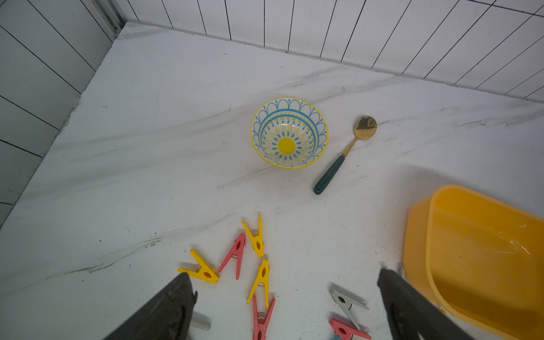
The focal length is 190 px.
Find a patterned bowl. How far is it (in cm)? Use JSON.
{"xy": [289, 132], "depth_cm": 34.2}
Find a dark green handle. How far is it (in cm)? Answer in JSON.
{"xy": [327, 176], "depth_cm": 32.1}
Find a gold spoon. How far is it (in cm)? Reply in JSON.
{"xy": [365, 126], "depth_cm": 35.7}
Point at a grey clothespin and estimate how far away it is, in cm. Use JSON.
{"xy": [344, 301], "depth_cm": 26.7}
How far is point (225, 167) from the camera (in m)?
0.32
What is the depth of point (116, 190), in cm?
28.9
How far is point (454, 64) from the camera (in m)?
0.42
